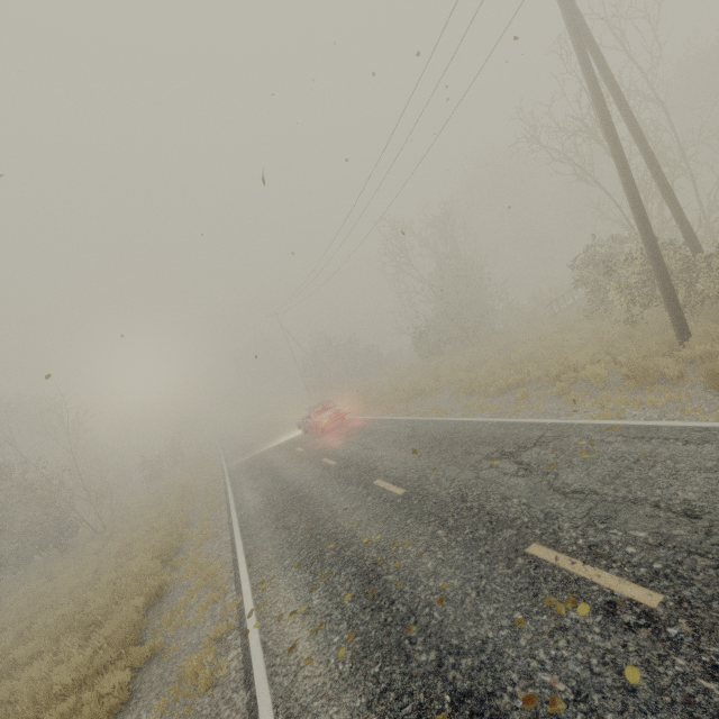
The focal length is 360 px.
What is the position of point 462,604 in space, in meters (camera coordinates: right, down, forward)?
(1.23, 2.94, 4.31)

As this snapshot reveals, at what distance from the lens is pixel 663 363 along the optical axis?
27.6 ft

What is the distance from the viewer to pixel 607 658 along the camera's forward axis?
10.1ft

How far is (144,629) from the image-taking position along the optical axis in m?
7.95

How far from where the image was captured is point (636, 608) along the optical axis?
3.35 m

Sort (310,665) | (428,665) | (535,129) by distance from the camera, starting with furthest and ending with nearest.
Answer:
1. (535,129)
2. (310,665)
3. (428,665)

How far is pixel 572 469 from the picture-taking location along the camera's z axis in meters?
5.96

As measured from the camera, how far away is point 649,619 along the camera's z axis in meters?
3.21

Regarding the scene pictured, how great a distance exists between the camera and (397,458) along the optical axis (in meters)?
10.2

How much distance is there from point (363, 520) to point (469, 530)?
2.63m

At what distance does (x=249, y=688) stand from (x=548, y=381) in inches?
423

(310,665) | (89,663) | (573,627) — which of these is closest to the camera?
(573,627)

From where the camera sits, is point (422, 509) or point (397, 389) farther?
point (397, 389)

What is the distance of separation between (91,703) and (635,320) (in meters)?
16.6

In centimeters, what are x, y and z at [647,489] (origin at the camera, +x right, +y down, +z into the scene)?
(381, 172, 475)

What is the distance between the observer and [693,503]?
13.8 feet

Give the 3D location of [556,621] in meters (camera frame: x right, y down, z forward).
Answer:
(1.96, 2.61, 3.58)

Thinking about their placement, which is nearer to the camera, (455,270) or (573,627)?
(573,627)

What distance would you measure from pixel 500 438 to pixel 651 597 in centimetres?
512

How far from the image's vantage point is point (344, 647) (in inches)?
179

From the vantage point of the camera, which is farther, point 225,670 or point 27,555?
point 27,555
